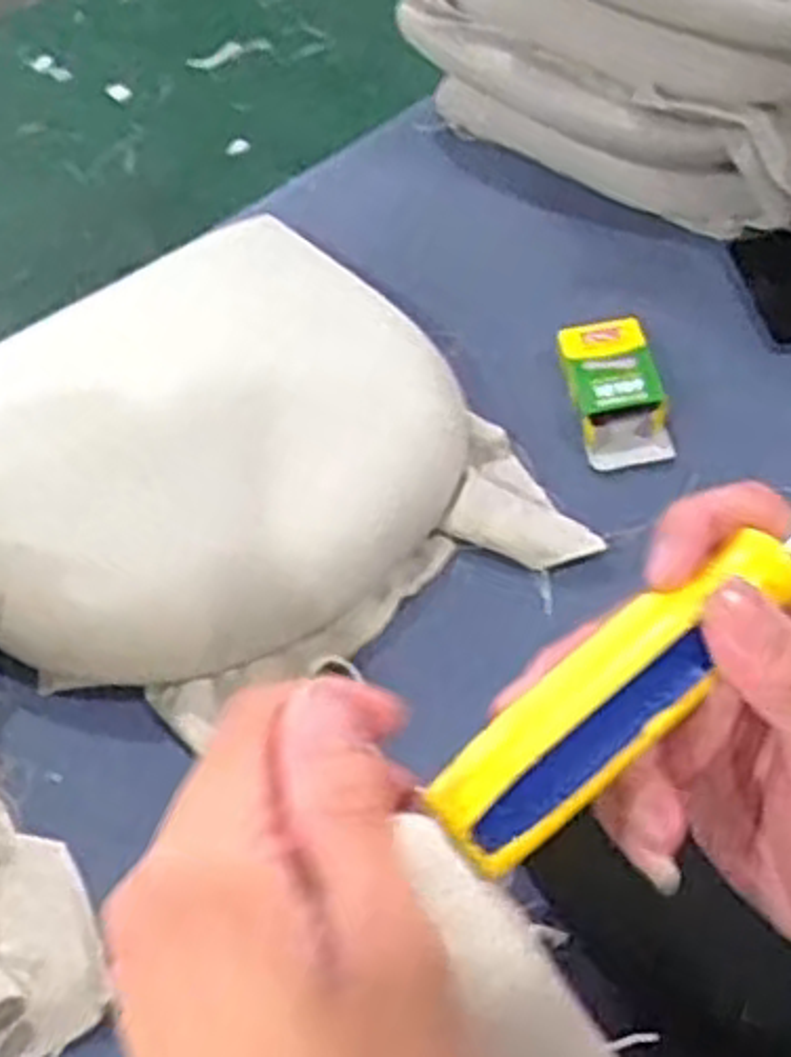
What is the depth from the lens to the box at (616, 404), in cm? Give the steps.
Edge pixels: (596, 321), (638, 467)
Real size across the line of sight ≈ 13.5 cm
Size in the image = √((638 - 596)² + (467 - 321)²) = 152 px
Focal length ≈ 1210 px
Depth = focal length · real size / size in the image = 1210 · 13.5 / 152 = 107.5 cm
